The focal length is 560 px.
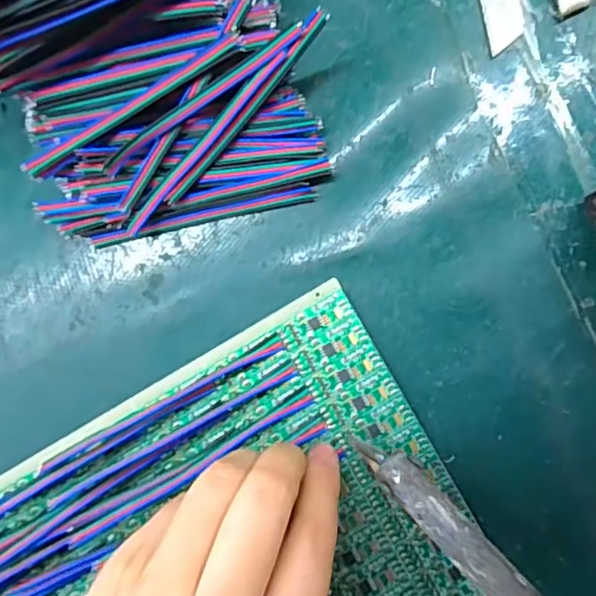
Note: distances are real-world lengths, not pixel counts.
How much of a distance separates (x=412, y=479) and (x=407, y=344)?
0.057 meters

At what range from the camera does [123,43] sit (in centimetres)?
21.0

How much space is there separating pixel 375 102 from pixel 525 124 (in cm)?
6.5

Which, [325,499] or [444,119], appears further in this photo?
[444,119]

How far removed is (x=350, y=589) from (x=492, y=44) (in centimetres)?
22.9

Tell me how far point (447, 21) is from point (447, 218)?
0.088m

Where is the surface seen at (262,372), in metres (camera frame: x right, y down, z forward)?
(-0.013, 0.029, 0.237)

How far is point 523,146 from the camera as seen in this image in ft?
0.724

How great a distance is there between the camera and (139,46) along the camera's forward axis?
0.211 m

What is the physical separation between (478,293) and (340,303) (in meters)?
0.057

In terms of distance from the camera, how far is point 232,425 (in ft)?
0.790

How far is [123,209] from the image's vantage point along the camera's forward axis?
9.18 inches

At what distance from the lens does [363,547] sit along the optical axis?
0.232 metres

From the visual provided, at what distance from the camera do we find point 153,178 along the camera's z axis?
0.230 m

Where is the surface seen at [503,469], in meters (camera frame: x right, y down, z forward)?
(0.082, 0.067, 0.225)

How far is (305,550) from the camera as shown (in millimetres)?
188

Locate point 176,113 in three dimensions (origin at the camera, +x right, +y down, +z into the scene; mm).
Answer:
(-48, -73, 220)

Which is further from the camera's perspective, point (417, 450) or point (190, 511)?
point (417, 450)

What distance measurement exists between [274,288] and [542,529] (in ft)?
0.467

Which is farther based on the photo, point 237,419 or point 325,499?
point 237,419

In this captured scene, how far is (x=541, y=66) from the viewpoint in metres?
0.219
